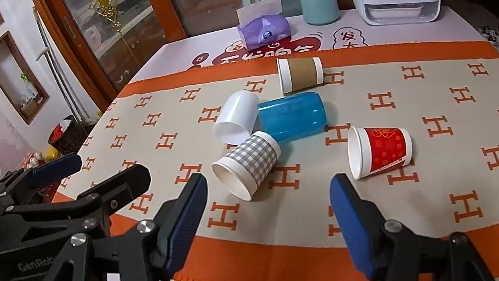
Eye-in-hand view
Reading the photo as a north-up map, which of the red cup seen at (378, 149) or the purple tissue pack would you reach first when walking in from its northern edge?
The purple tissue pack.
If this photo were rotated 180 degrees, would the purple tissue pack end up to the right or left of the red cup seen at (378, 149)?
Right.
If I want to set a napkin beside the purple tissue pack on the side away from the red cup seen at (378, 149), which side of the purple tissue pack is that in the image, right or left?
Left.
If the photo is trimmed a little at a time from the top, which of the white cup seen at (232, 127) or the purple tissue pack gets cut off first?
The purple tissue pack.
